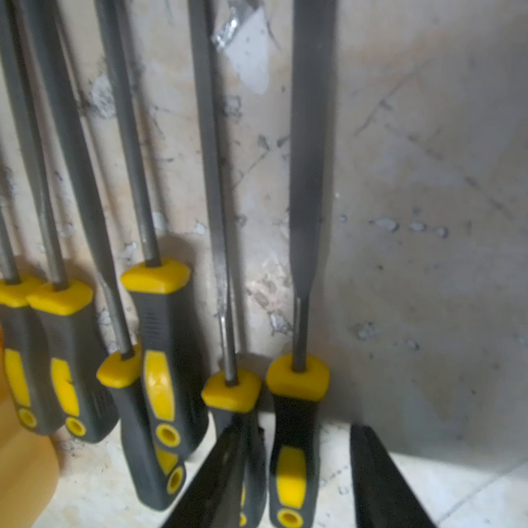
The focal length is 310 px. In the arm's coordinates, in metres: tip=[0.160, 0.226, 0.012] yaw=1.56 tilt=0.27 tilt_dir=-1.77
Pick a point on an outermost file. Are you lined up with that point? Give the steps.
Outermost file: pixel (296, 458)
Spot straight below the gripper: (301, 449)
Offset right in the picture: about 0.000 m
Offset up in the picture: about 0.004 m
Picture right, in the arm's axes = (cos(yaw), sin(yaw)) = (cos(1.56), sin(1.56)) = (0.011, 1.000)
Picture up, in the arm's axes = (-sin(yaw), cos(yaw)) = (-1.000, 0.011)
Move = offset right * picture right + offset up * picture up = 0.000 * (0.011, 1.000) + 0.004 * (-1.000, 0.011) = (-0.004, 0.000) m
Goal = tip + move = (0.160, 0.226) + (-0.004, 0.000) = (0.156, 0.226) m
Length of the move = sqrt((-0.004)^2 + 0.000^2) = 0.004 m
Lined up (within 0.02 m)? 0.004 < 0.02, so yes
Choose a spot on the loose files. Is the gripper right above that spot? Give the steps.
Loose files: pixel (163, 334)
Spot straight below the gripper: (301, 449)
Offset right in the picture: about -0.039 m
Offset up in the picture: about 0.035 m
Picture right, in the arm's axes = (cos(yaw), sin(yaw)) = (cos(1.56), sin(1.56)) = (0.011, 1.000)
Picture up, in the arm's axes = (-sin(yaw), cos(yaw)) = (-1.000, 0.011)
Move = offset right * picture right + offset up * picture up = -0.039 * (0.011, 1.000) + 0.035 * (-1.000, 0.011) = (-0.035, -0.039) m
Goal = tip + move = (0.160, 0.226) + (-0.035, -0.039) = (0.125, 0.187) m
Length of the move = sqrt((-0.035)^2 + (-0.039)^2) = 0.052 m
Lined up (within 0.02 m)? 0.052 >= 0.02, so no
